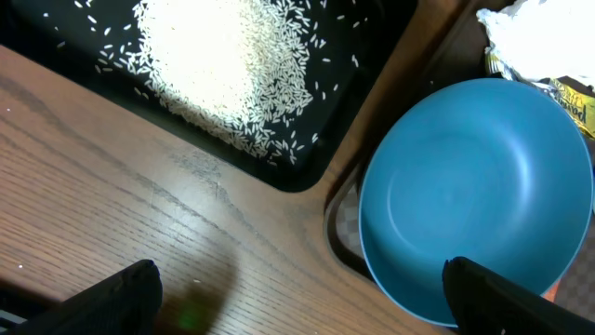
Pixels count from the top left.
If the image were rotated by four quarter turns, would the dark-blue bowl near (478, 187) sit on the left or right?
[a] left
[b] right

b

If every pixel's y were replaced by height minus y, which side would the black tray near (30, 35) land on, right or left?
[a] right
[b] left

b

